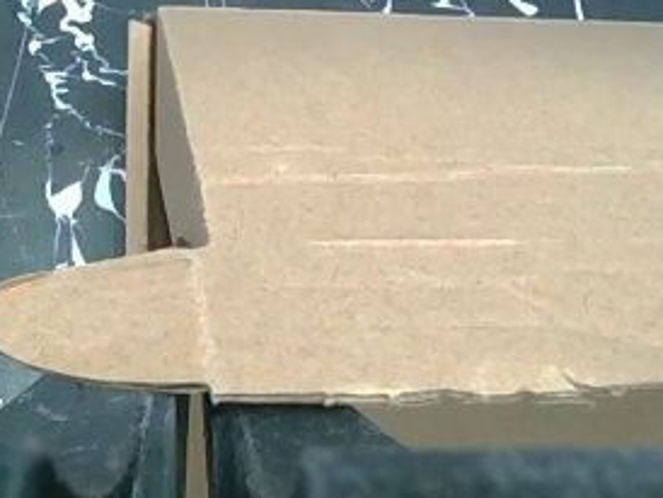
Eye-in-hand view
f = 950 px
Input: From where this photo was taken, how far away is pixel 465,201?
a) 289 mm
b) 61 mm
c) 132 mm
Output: c)
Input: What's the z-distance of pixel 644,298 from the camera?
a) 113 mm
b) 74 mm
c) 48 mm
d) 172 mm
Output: a)
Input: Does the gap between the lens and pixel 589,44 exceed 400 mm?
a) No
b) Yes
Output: a)
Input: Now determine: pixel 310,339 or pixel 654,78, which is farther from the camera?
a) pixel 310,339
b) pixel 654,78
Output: b)
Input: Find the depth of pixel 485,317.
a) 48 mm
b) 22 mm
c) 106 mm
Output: c)
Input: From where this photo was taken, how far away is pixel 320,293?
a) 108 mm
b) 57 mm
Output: a)
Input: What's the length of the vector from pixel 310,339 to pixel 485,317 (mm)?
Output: 19 mm.
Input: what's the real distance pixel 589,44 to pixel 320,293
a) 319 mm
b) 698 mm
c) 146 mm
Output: c)
